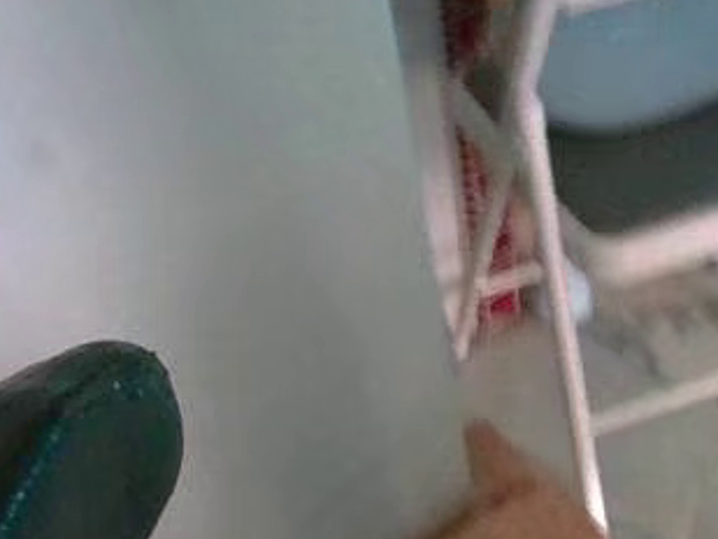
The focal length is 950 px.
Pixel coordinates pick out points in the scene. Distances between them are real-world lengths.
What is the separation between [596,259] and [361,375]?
23.9 centimetres

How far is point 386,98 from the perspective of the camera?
1.822 feet

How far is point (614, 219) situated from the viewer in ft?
2.473

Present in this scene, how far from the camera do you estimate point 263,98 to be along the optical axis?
19.88 inches

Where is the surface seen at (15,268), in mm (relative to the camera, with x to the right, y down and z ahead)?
(-163, 0, 459)

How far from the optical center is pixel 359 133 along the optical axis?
551mm

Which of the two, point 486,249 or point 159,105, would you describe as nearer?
point 159,105

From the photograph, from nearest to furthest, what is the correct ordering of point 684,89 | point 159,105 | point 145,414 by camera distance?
point 145,414 < point 159,105 < point 684,89

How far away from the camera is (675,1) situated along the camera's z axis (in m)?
0.702

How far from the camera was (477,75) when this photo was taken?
3.196 ft

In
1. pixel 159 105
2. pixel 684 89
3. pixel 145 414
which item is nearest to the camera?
pixel 145 414

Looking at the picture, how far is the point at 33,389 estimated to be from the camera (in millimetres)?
81

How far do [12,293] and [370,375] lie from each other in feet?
0.827

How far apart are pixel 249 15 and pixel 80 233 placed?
0.136 meters

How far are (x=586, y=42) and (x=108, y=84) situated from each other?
0.390 m

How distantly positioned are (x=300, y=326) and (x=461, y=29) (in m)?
0.548

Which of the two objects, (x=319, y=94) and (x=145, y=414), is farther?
(x=319, y=94)

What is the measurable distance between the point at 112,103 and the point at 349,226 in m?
0.167

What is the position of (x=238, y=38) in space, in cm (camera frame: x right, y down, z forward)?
(-6.0, -11.4, 48.3)

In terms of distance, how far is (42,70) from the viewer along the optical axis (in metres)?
0.433

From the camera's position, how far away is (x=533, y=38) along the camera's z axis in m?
0.673

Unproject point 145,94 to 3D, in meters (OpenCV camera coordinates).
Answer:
(-0.102, -0.083, 0.465)
